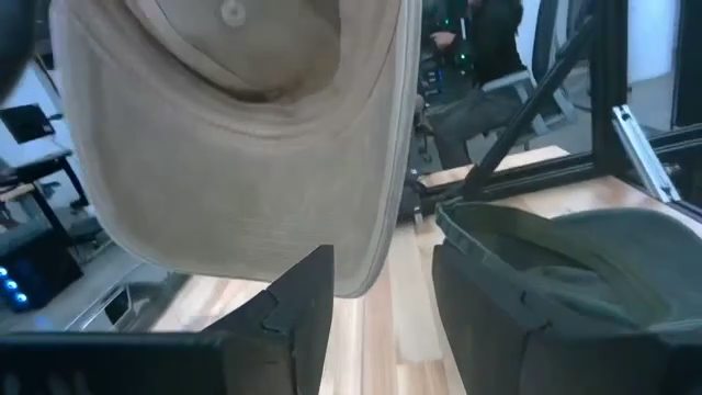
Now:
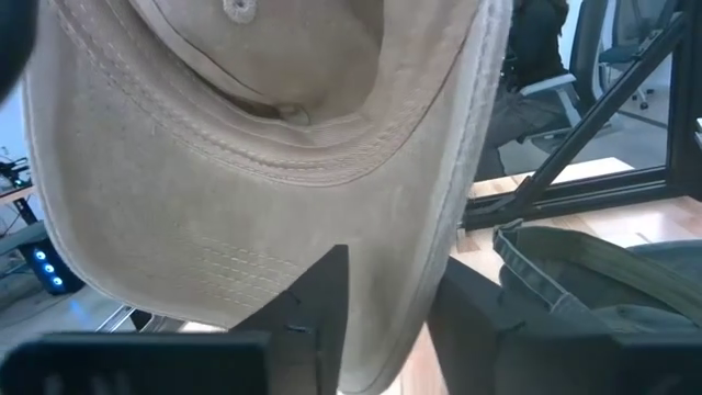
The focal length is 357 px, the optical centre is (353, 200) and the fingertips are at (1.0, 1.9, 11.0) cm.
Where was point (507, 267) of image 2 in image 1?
[447, 238]
